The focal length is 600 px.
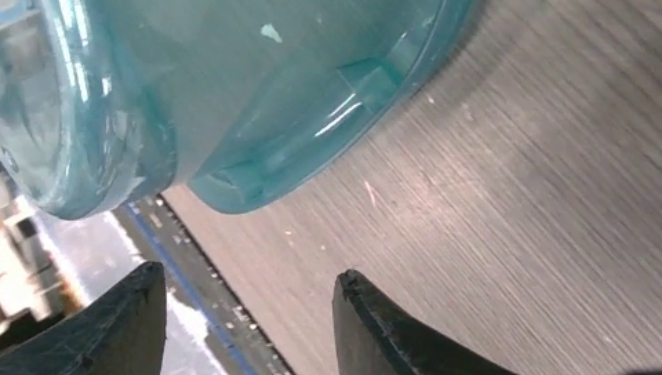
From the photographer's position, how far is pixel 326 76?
0.19m

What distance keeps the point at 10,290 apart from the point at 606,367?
3.744ft

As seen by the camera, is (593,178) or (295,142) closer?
(593,178)

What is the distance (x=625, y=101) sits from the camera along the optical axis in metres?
0.13

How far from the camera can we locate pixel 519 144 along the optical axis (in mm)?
155

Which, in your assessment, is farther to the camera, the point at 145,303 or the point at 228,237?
the point at 228,237

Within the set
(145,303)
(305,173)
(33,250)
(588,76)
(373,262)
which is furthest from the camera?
(33,250)

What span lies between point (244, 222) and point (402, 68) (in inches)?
6.12

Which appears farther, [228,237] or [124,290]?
[228,237]

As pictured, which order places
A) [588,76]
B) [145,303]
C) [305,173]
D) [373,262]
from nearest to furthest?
[145,303]
[588,76]
[305,173]
[373,262]

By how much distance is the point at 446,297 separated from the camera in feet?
0.68

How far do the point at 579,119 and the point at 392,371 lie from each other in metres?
0.08

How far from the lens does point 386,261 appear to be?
0.22 metres

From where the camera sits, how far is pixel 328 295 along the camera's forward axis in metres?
0.27

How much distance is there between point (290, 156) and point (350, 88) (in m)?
0.04

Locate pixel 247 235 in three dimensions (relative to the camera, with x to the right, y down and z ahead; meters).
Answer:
(-0.043, 0.024, 0.302)

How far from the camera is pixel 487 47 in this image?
0.485 feet

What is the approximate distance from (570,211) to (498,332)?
0.06 metres

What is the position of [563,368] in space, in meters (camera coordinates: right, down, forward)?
(0.068, 0.054, 0.184)

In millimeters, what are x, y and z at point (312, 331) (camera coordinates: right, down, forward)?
(-10, 73, 303)

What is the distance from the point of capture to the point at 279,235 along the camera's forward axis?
0.912 feet

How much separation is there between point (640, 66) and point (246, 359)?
0.33 meters

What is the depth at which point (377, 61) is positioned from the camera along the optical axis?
17.3 centimetres
